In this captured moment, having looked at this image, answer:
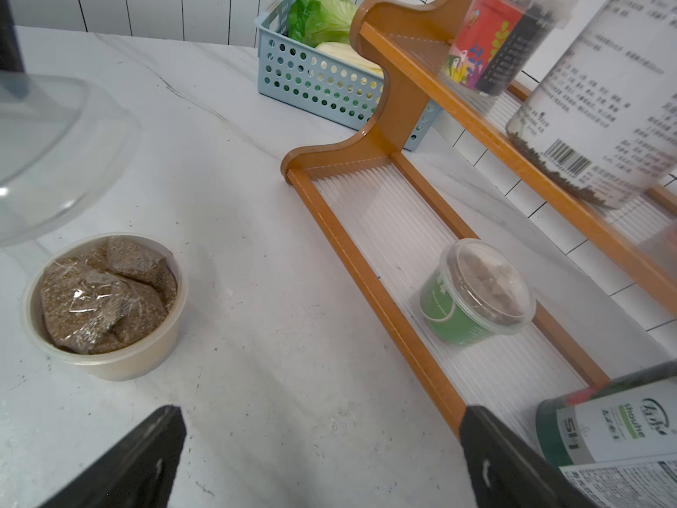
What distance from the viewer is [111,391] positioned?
17.8 centimetres

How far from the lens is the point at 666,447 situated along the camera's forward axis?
0.177 m

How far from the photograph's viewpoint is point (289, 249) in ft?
0.967

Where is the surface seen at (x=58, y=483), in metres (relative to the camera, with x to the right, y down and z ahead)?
(-0.150, 0.115, 0.147)

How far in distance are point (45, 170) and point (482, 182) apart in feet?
1.922

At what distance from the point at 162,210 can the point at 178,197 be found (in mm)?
22

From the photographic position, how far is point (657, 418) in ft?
0.595

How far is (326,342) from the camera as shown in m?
0.248

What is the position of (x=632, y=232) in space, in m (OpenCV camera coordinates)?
(0.166, -0.011, 0.175)

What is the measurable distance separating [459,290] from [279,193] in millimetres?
216

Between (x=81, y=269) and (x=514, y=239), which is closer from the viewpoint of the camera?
(x=81, y=269)

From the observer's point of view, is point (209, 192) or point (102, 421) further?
point (209, 192)

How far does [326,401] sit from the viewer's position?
0.720 feet

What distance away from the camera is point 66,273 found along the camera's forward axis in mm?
147

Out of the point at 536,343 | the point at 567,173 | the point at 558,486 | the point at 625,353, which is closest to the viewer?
the point at 558,486

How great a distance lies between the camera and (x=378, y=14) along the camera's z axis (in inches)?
9.95

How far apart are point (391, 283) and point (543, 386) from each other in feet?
0.560

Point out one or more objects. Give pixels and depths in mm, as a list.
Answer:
- green cup (475, 293): 225 mm
- shelf (372, 288): 273 mm
